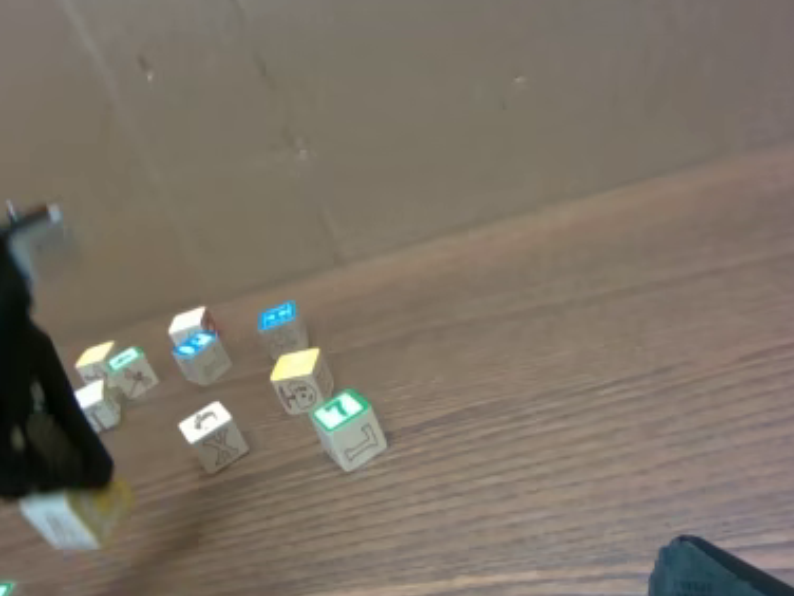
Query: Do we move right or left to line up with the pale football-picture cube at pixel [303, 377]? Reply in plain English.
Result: In the photo, the pale football-picture cube at pixel [303, 377] is found to the left of the gripper.
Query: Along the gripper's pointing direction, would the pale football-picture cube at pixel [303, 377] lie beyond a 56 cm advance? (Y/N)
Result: N.
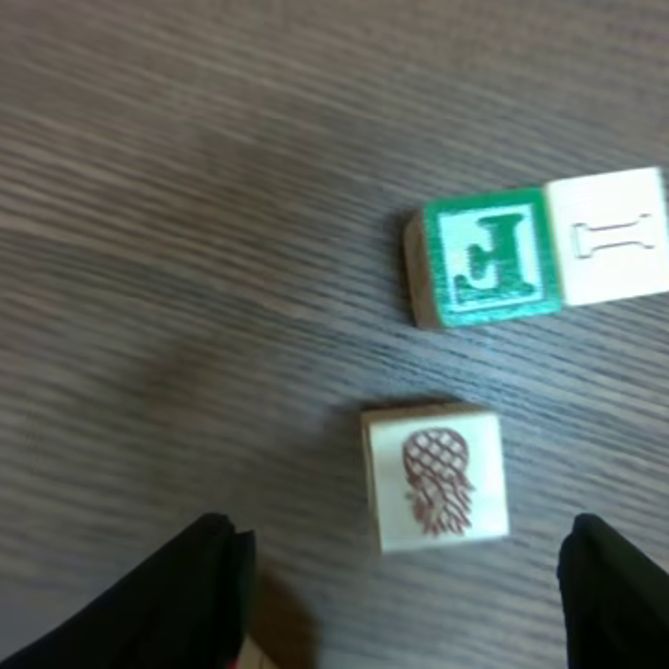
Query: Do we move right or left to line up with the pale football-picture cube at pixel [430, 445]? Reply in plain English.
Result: In the photo, the pale football-picture cube at pixel [430, 445] is found to the right of the gripper.
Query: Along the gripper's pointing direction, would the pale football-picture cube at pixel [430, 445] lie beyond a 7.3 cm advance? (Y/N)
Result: N.
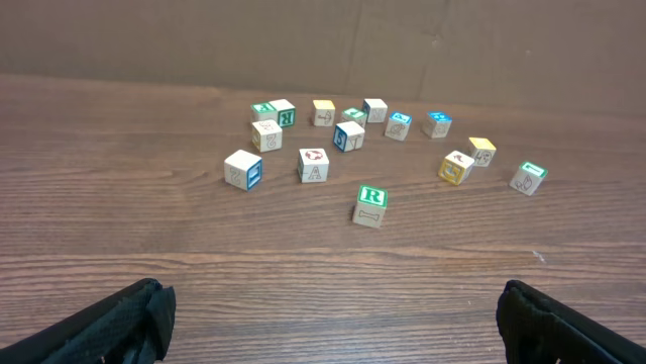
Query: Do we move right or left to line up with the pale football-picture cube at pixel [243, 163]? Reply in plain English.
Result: In the photo, the pale football-picture cube at pixel [243, 163] is found to the left of the gripper.
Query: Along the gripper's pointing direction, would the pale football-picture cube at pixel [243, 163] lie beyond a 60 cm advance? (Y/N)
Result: N.
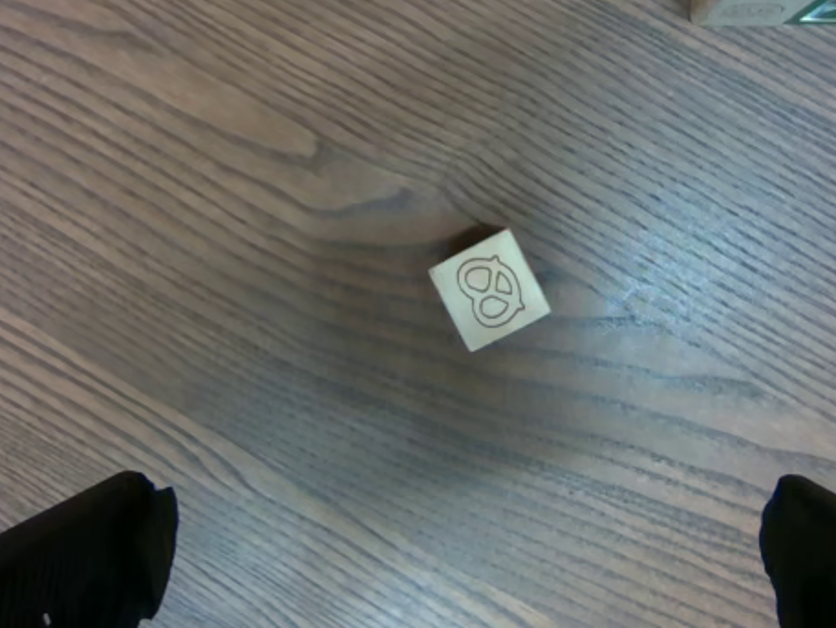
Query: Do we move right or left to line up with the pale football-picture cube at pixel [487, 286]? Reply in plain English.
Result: In the photo, the pale football-picture cube at pixel [487, 286] is found to the right of the gripper.
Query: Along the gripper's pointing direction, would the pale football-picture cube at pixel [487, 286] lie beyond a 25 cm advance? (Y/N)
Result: N.
